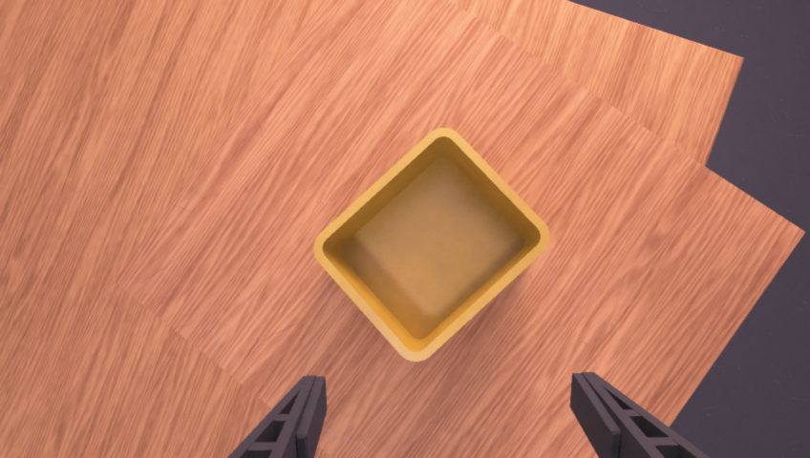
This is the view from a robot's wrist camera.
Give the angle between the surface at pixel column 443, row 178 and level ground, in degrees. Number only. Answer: 0
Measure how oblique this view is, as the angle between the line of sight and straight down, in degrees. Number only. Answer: 7
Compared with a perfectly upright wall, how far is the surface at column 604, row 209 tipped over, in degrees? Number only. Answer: 90
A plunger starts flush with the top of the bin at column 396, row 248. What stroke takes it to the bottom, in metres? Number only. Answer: 0.059
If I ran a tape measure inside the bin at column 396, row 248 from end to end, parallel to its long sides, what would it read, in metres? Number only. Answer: 0.116
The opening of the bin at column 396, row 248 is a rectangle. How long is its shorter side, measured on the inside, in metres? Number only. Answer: 0.097
